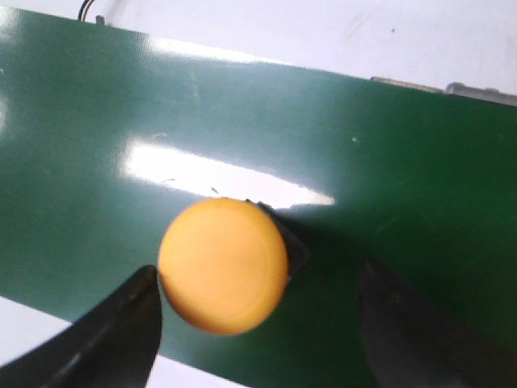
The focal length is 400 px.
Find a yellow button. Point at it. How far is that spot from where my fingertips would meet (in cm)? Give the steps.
Where the fingertips would meet: pixel (266, 293), depth: about 11.7 cm
Yellow button: pixel (223, 259), depth: about 10.7 cm
Ahead = object depth - fingertip depth = 10.7 - 11.7 = -1.0 cm
Right of the fingertips: about -1.2 cm
Down from the fingertips: about -1.2 cm
Straight-line distance = sqrt(ahead^2 + right^2 + down^2) = sqrt((-1.0)^2 + (-1.2)^2 + (-1.2)^2) = 2.0 cm
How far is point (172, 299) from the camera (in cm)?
10.9
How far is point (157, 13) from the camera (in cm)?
28.7
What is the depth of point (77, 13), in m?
0.298
